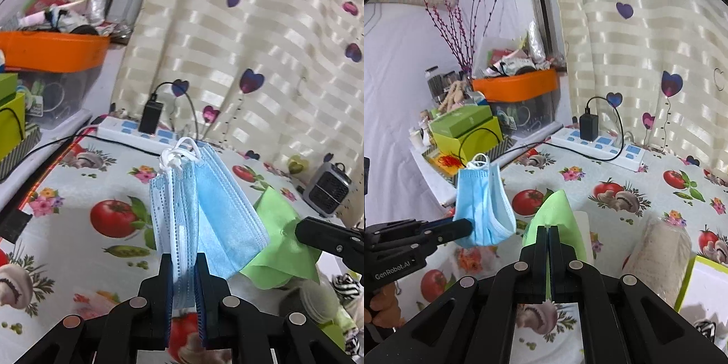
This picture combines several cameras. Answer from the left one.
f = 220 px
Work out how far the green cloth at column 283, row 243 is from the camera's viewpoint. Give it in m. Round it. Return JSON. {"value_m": 0.15}
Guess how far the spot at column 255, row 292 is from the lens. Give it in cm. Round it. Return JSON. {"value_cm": 25}
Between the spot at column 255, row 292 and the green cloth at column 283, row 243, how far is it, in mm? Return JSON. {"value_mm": 147}
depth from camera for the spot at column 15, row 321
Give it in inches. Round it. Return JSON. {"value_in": 5}
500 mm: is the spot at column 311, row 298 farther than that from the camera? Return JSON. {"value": false}
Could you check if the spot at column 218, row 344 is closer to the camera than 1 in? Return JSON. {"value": false}
